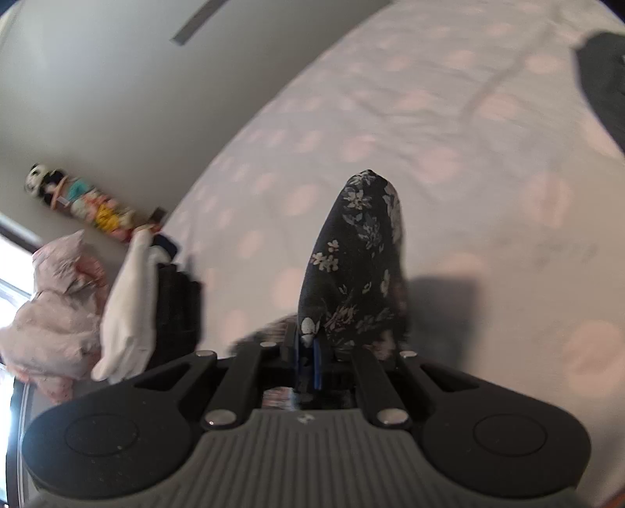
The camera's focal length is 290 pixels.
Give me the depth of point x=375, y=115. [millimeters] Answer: 525 millimeters
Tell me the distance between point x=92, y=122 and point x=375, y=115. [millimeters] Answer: 1941 millimeters
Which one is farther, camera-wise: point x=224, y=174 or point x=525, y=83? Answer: point x=224, y=174
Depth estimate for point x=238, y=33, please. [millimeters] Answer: 1319 millimeters
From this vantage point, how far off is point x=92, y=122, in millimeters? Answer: 1413 millimeters
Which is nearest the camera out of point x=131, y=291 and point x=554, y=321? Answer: point x=554, y=321
